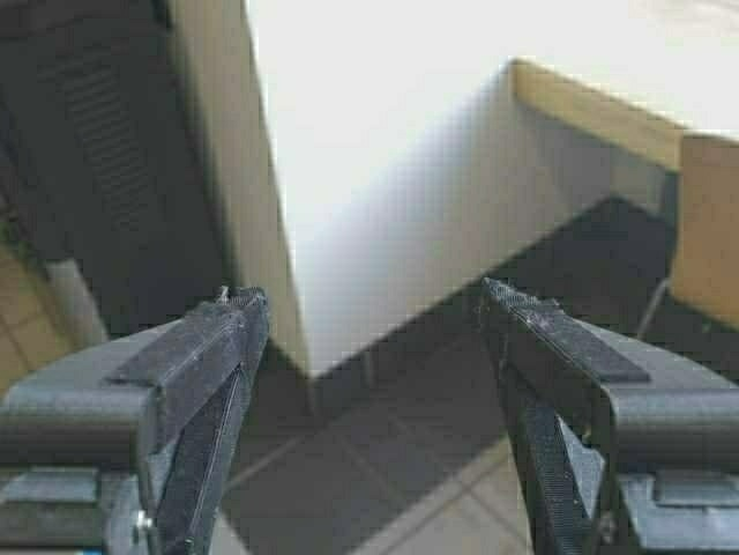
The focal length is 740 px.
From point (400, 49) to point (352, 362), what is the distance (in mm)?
640

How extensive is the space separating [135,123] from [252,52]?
0.308 m

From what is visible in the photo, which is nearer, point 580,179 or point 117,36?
point 117,36

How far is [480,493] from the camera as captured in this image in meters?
1.455

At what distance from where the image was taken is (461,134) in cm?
132.4

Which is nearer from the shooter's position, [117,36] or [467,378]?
[117,36]

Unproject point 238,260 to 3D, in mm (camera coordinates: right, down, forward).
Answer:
(-316, 6, 1438)

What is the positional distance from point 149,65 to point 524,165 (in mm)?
725

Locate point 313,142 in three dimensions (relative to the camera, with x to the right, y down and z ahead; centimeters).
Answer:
(-13.5, -17.3, 112.9)

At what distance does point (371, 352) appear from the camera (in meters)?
1.507

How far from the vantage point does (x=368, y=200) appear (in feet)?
4.158

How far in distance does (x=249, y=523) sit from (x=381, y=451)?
0.965ft

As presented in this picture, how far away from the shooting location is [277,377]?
5.284 ft

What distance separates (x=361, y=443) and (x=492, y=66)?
2.643ft

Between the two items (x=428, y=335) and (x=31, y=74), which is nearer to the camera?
(x=31, y=74)

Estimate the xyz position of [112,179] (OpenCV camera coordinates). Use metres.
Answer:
(-0.474, -0.127, 1.219)

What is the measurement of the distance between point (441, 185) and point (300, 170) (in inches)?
12.47

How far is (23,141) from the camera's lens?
43.34 inches

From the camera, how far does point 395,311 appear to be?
58.32 inches

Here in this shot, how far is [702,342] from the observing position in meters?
1.689

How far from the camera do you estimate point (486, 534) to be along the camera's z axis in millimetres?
1389
